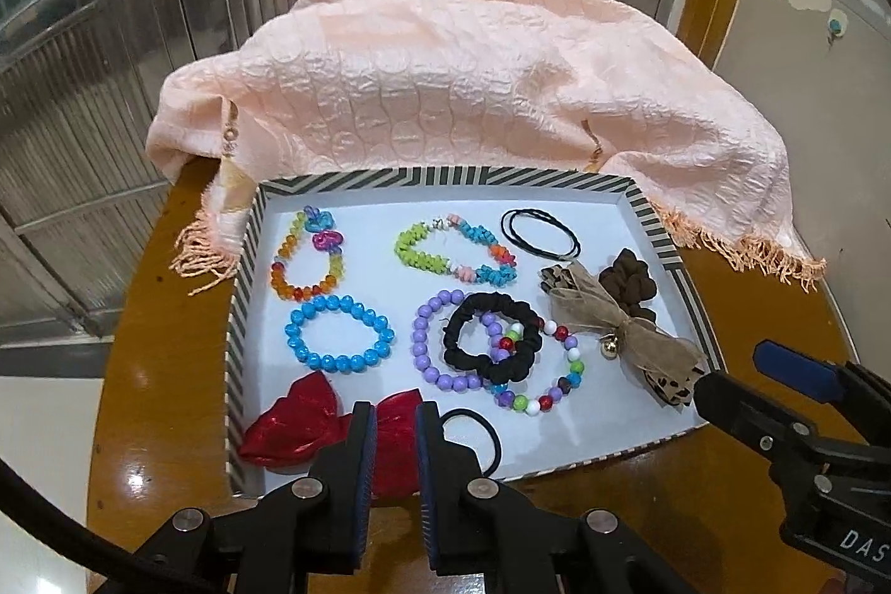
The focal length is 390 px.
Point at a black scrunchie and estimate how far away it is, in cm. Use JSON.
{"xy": [518, 364], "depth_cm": 21.6}
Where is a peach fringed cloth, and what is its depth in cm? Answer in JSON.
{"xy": [423, 57], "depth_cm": 26.0}
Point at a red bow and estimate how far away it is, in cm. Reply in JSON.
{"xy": [301, 424], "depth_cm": 20.2}
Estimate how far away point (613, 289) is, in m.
0.254
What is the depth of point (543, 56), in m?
0.289
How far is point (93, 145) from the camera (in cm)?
55.2
